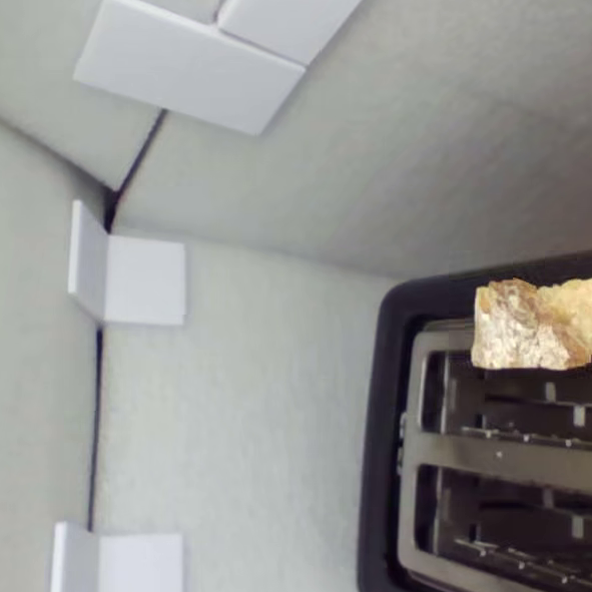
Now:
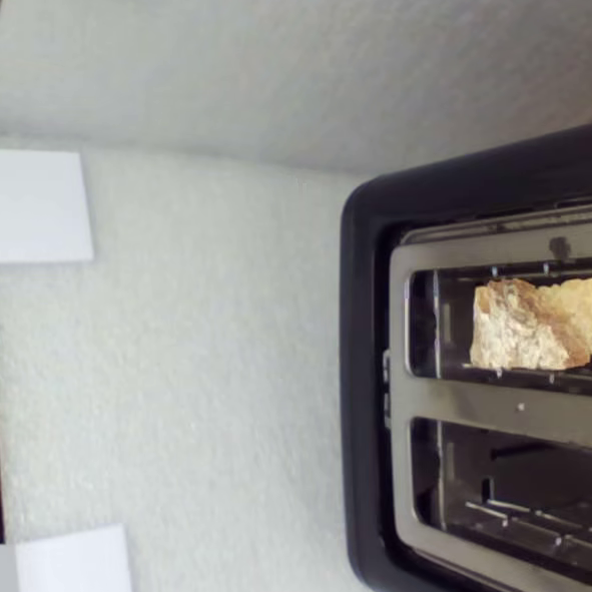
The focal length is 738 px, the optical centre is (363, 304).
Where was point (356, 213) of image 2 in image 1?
[391, 303]
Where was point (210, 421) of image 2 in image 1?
[258, 461]
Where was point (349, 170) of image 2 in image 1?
[388, 274]
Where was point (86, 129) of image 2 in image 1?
[192, 226]
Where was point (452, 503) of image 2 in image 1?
[444, 537]
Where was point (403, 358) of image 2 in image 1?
[416, 418]
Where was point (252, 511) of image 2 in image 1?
[284, 539]
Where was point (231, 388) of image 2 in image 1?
[277, 437]
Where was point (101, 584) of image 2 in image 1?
[163, 574]
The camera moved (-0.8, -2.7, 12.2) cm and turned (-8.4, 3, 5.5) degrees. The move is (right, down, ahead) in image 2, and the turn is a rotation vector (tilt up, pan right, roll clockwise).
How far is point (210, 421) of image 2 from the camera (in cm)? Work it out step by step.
Match in image 1: (258, 461)
Lens distortion: small
Corrected for the turn = (258, 461) rotated by (8.4, -3, -5.5) degrees = (231, 363)
Parallax in y = 363 - 421 = -58 px
Pixels from centre = 363 - 304 = 59 px
Depth = (focal length × move down - pixels from centre × move ahead) / parallax = (738 × (-2.7) - 59 × 12.2) / (-58) = (-1992.6 - 719.8) / (-58) = -2712.4 / (-58) = 46.8 cm
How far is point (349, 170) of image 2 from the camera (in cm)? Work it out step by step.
Match in image 1: (388, 274)
Lens distortion: small
Corrected for the turn = (388, 274) rotated by (8.4, -3, -5.5) degrees = (341, 164)
Parallax in x = 341 - 349 = -8 px, too small to triangulate
Estimated depth ≈ 61.0 cm
